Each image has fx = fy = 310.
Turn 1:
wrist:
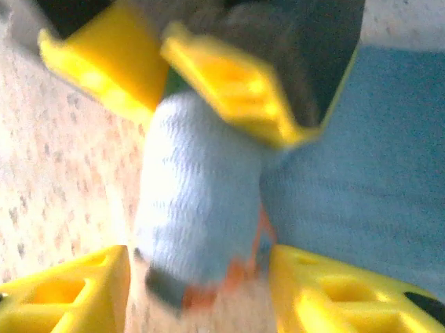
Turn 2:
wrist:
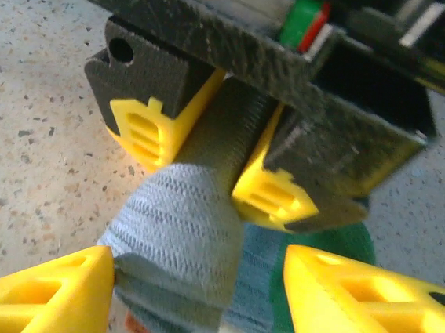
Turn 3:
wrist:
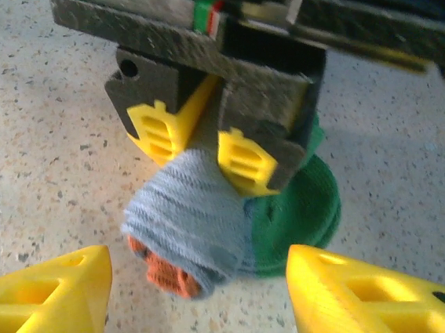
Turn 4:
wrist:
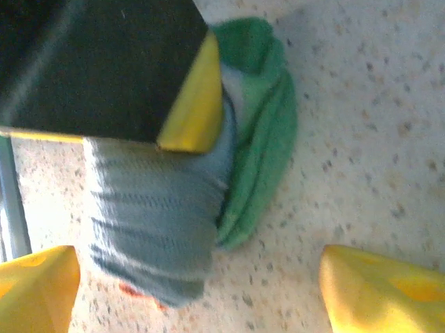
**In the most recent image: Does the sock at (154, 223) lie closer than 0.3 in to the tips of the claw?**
no

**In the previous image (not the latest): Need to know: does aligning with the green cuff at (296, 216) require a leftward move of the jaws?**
no

